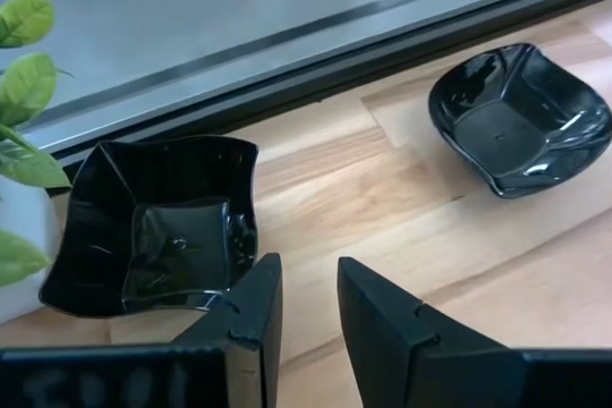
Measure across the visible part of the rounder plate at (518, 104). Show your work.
True size: about 8.4 cm
Opposite edges: (467, 59), (575, 175)
Size in the image = sqrt((575 - 467)^2 + (175 - 59)^2) = 158 px
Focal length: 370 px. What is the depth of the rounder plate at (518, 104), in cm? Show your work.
Depth = focal length * true size / size in the image = 370 * 8.4 / 158 = 19.7 cm
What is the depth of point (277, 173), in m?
0.21
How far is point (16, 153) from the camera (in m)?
0.12
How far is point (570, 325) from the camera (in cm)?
15.9
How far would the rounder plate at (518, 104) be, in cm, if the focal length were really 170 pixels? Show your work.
Depth = focal length * true size / size in the image = 170 * 8.4 / 158 = 9.0 cm
